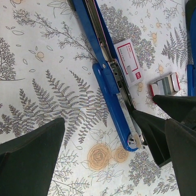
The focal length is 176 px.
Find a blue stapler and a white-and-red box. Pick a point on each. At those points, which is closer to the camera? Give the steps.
Blue stapler: at (103, 65), depth ≈ 23.4 cm
White-and-red box: at (128, 61), depth ≈ 26.9 cm
Compare the depths: 23.4 < 26.9
Closer to the camera: blue stapler
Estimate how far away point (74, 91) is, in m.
0.23
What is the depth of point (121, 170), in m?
0.28
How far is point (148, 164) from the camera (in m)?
0.32
